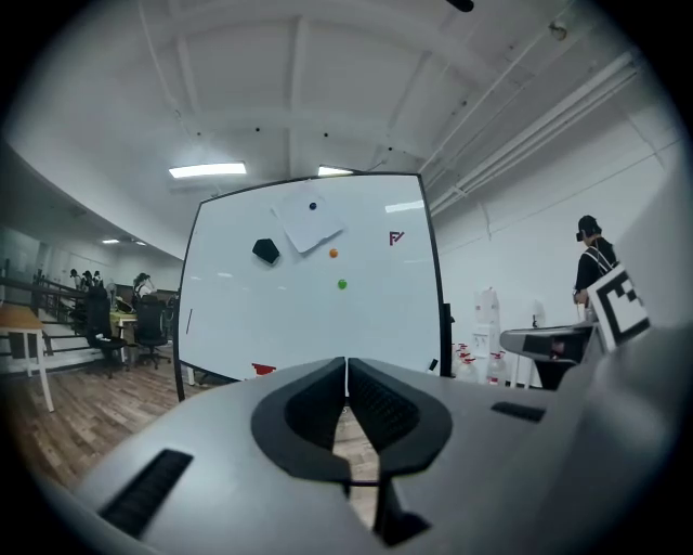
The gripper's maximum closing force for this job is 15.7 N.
**Question:** How much is the distance from the spot at (352, 139) to the point at (266, 250)?
**Answer:** Best guess: 2.85 metres.

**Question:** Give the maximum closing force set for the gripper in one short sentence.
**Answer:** The maximum closing force is 15.7 N.

**Question:** From the camera's point of view, is the point at (266, 250) or the spot at (352, 139) farther away?
**Answer:** I think the spot at (352, 139).

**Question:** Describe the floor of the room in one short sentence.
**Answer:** The floor has a brown wood-plank look.

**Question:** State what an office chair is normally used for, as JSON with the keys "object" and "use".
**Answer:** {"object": "office chair", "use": "sitting on, usually while working at a desk"}

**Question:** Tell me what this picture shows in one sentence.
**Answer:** A fisheye view past a gripper's black jaws shows a whiteboard with a sheet of paper and a few small items on it, in a white-walled room with desks and chairs on the left and a person in dark clothes on the right.

